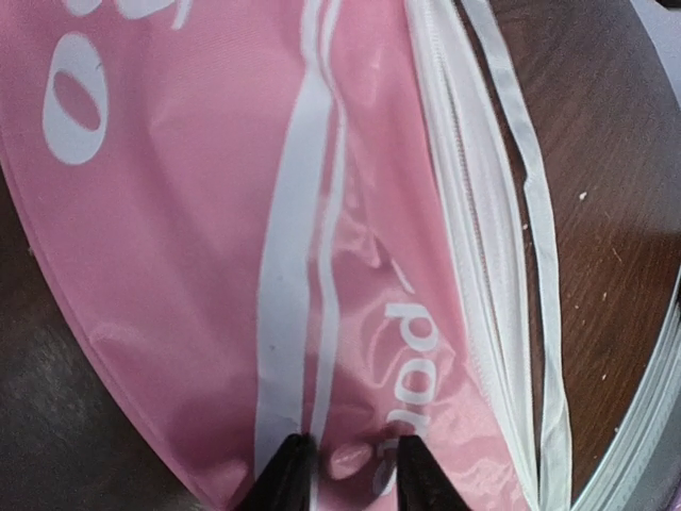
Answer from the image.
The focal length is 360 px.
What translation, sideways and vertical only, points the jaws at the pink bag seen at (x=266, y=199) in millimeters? left 24 and up 64
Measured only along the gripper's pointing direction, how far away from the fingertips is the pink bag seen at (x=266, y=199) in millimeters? 31
